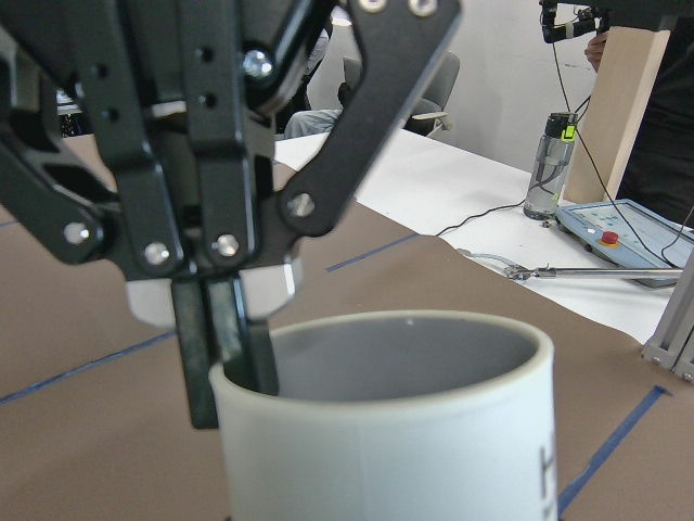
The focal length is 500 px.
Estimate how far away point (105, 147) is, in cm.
11.2
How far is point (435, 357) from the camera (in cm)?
16.2
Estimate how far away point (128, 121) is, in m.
0.110
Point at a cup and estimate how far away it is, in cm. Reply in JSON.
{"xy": [408, 415], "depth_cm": 9.6}
